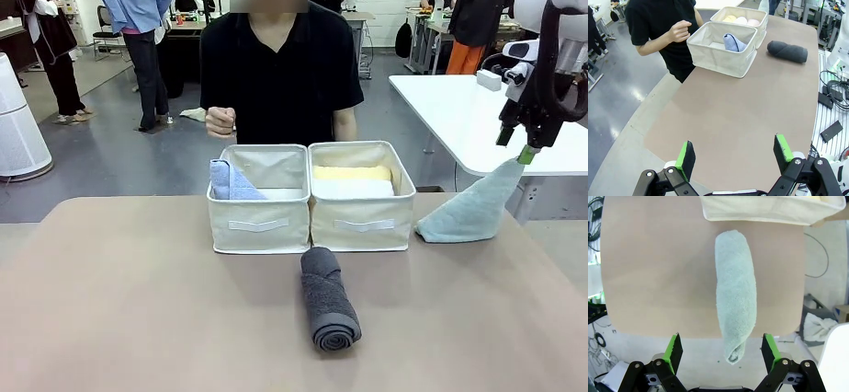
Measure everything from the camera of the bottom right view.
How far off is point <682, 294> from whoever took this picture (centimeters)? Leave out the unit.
36.4
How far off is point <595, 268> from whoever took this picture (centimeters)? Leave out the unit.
46.6
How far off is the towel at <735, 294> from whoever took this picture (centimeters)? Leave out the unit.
21.5
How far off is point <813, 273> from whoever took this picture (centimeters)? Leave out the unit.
117.8
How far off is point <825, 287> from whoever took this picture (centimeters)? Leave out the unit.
119.6
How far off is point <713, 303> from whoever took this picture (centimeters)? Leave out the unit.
36.4
